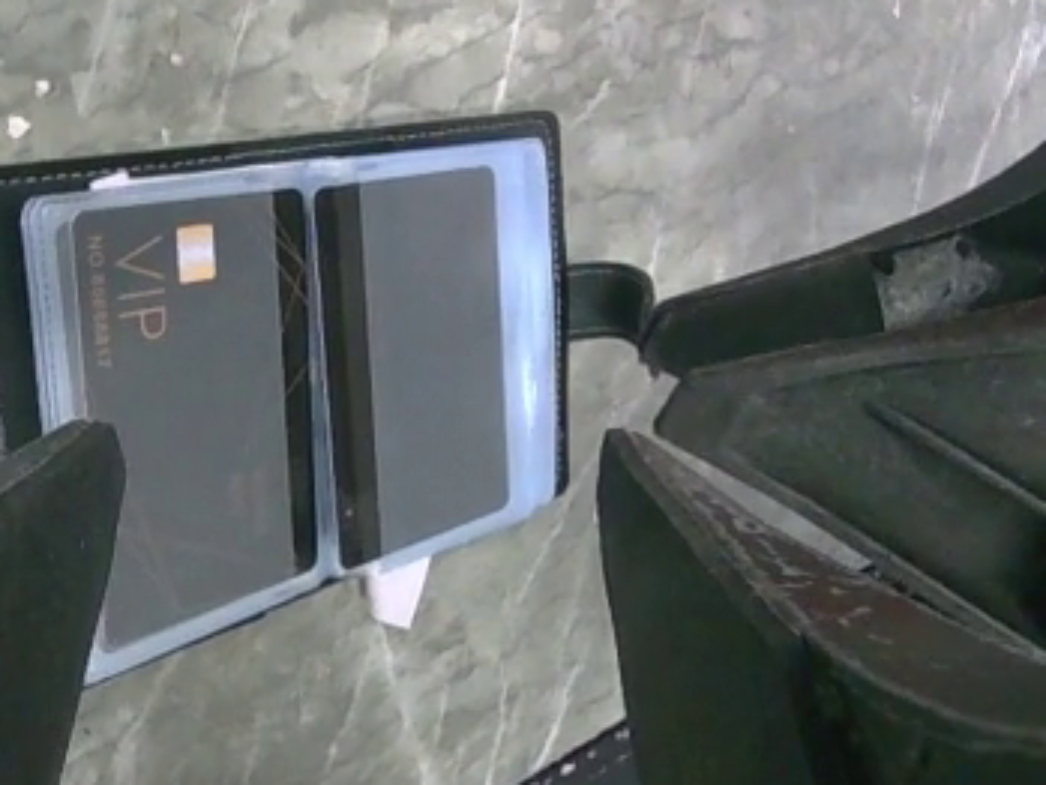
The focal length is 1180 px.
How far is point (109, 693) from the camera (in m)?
0.242
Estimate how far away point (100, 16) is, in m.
0.222
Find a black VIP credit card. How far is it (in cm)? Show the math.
Position in the image: (187, 331)
Edges: (182, 202), (211, 609)
Apparent size = sqrt((211 - 182)^2 + (609 - 202)^2) = 408 px
Actual size: about 8.4 cm
Depth = focal length * actual size / apparent size = 1180 * 8.4 / 408 = 24.3 cm
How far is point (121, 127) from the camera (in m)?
0.228
